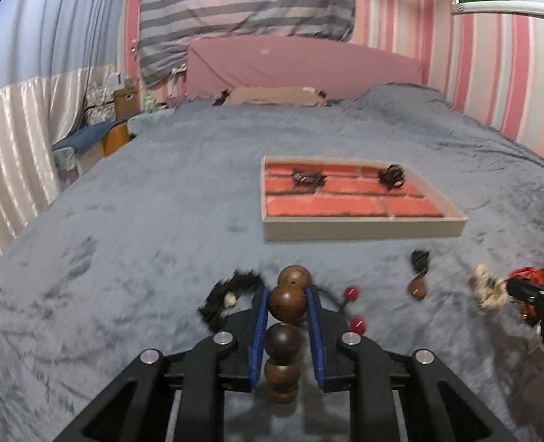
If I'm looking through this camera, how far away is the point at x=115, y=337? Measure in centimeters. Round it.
18

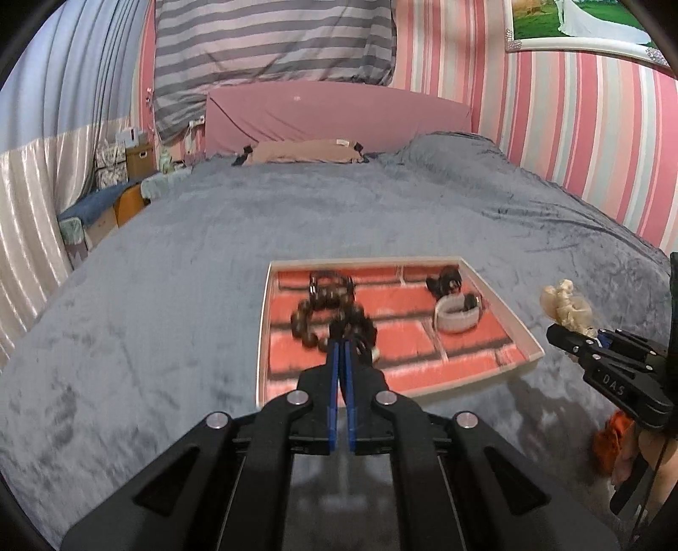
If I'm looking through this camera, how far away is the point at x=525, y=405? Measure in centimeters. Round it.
22

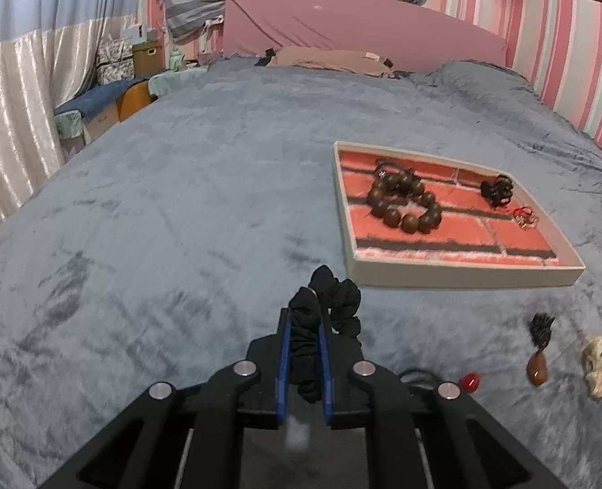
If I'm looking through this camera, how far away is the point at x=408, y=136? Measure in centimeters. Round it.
54

